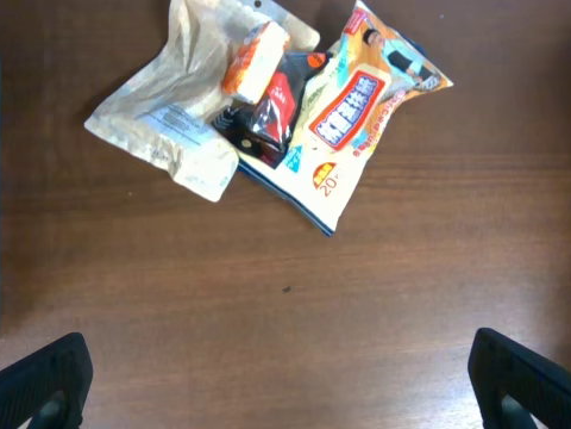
From the camera, how far is the spot at pixel [69, 390]?
A. 8.6 cm
B. 30.5 cm
C. 16.2 cm
D. 57.3 cm
A
Give an estimate of the distance between the spot at pixel [88, 291] and the spot at pixel [69, 390].
A. 12.6 cm
B. 20.5 cm
C. 54.2 cm
D. 33.3 cm
D
Tell me the distance from the viewpoint to the spot at pixel [250, 92].
A. 55.0 cm
B. 36.9 cm
B
Camera-to-spot at pixel [155, 405] range?
A. 74.7 cm
B. 37.2 cm
B
What's the camera's distance to the spot at pixel [393, 273]?
A. 41.2 cm
B. 21.5 cm
A
i need the depth for the spot at pixel [88, 291]
A. 19.8 cm
B. 73.7 cm
C. 10.3 cm
D. 38.2 cm
D
